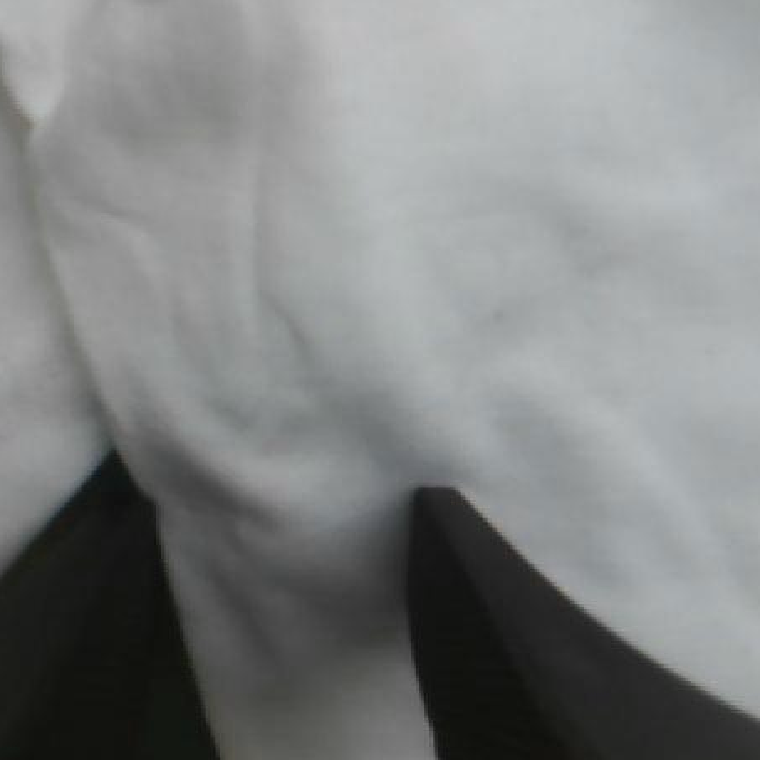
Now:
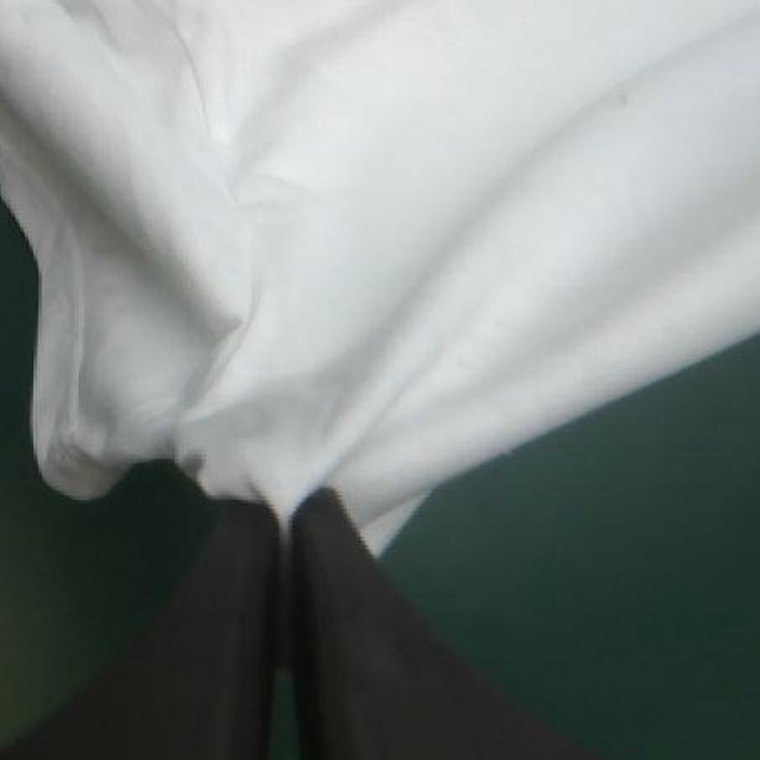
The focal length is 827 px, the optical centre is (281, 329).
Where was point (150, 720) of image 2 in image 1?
on the gripper
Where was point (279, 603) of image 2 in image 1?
on the gripper
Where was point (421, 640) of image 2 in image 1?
on the gripper
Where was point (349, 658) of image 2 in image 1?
on the gripper
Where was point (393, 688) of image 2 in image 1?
on the gripper
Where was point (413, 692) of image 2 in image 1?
on the gripper
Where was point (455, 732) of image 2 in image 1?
on the gripper
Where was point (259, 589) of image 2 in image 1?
on the gripper
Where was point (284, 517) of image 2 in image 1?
on the gripper
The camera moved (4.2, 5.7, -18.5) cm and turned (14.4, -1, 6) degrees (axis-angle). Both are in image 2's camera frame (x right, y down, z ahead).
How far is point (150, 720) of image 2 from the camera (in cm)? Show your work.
Match in image 1: it moves with the camera, so can't triangulate
Depth ≈ 6.5 cm
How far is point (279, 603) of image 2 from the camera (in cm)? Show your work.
Match in image 1: it moves with the camera, so can't triangulate
Depth ≈ 10.8 cm
